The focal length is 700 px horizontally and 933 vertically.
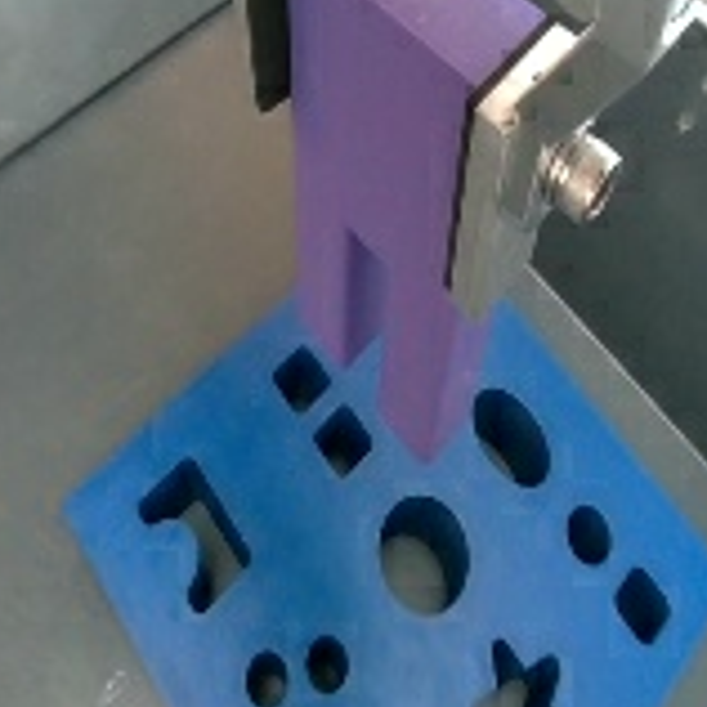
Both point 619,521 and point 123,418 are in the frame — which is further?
point 123,418

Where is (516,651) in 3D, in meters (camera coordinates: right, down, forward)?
(0.074, 0.101, 0.322)

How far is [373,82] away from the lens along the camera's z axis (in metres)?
0.132

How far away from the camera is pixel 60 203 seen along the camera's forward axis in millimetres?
438

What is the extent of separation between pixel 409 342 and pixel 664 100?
0.886 ft

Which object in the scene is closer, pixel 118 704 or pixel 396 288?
pixel 396 288

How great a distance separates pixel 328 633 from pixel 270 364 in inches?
4.08

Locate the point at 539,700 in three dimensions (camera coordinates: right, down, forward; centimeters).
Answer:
(8.7, 12.1, 33.3)

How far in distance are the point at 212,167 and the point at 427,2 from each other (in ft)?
1.174

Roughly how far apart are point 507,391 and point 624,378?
111 millimetres

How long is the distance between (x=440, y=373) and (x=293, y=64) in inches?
2.46

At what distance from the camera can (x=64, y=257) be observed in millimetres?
425

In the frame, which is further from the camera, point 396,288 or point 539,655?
point 539,655

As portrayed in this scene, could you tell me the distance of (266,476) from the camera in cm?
33.8

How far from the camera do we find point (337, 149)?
0.153 metres

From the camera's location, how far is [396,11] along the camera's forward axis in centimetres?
12.0

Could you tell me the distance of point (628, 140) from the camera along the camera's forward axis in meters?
0.387

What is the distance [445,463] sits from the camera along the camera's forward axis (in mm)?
349

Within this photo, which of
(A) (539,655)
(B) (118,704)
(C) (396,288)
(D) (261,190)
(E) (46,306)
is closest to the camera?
(C) (396,288)

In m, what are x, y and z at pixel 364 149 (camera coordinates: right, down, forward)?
(0.002, -0.032, 0.145)

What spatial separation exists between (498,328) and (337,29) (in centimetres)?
26.1

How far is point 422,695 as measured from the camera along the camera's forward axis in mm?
311

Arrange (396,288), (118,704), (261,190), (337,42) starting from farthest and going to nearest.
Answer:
(261,190) > (118,704) > (396,288) > (337,42)
